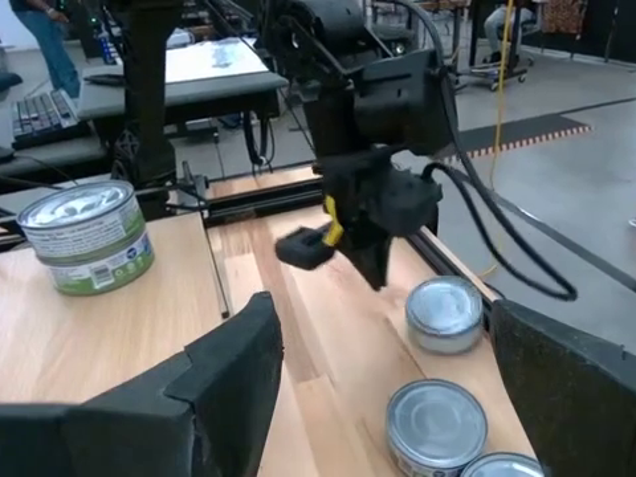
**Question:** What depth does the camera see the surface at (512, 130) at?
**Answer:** I'd estimate 11.5 feet.

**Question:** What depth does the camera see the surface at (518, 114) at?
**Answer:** I'd estimate 12.6 feet.

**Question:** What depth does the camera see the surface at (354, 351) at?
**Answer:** I'd estimate 1.6 feet.

